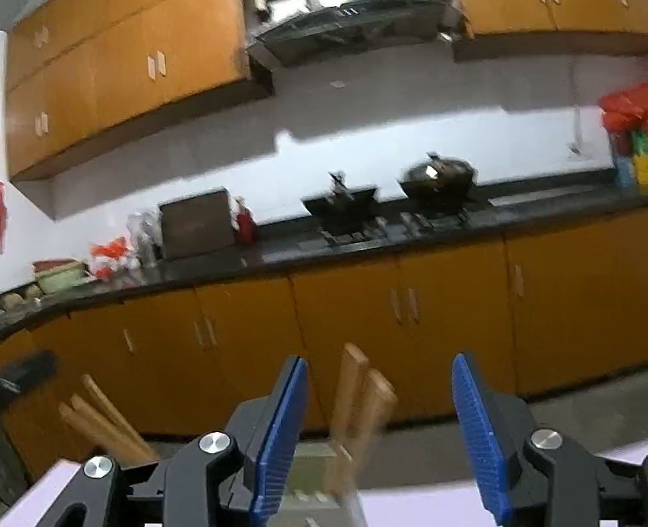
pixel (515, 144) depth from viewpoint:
1.8 m
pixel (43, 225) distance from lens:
2.2 m
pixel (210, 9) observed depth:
1.5 m
